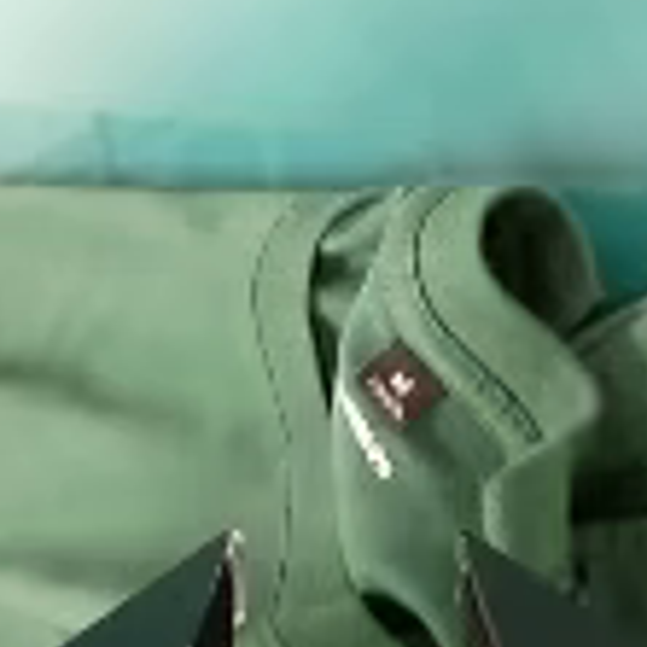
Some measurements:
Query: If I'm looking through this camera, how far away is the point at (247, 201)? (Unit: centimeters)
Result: Somewhere near 35.2 centimeters.
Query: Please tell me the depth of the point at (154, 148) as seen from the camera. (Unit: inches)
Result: Around 15.5 inches.
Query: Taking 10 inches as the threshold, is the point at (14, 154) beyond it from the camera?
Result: Yes.
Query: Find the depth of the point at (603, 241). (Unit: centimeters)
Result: Roughly 30.7 centimeters.
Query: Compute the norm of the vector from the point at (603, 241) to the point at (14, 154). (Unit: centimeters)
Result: Roughly 21.1 centimeters.
